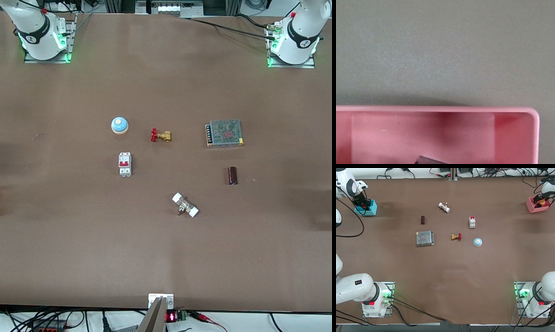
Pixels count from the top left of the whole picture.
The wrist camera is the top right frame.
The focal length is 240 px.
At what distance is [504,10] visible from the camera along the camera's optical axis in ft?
0.703

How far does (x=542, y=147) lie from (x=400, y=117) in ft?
0.435

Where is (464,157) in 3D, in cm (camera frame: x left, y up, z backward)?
(-1.7, -6.8, -20.9)

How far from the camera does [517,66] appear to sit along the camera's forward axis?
0.214 m

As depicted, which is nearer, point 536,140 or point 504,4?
point 536,140

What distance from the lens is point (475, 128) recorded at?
0.689ft

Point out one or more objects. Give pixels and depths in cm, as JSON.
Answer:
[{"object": "pink tray", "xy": [416, 110], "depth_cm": 15.5}]

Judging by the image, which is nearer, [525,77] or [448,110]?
[448,110]

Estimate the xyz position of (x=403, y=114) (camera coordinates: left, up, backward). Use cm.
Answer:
(3.7, -2.9, -20.6)

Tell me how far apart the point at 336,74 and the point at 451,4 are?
11.9 cm

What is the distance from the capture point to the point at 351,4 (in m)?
0.206

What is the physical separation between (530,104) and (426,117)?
9.5 centimetres

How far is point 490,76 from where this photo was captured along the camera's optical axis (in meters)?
0.212

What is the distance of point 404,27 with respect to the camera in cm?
20.8

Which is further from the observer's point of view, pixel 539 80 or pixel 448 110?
pixel 539 80

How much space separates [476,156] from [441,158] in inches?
1.23

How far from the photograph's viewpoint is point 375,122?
20.4cm

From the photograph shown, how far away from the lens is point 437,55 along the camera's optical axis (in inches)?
8.25
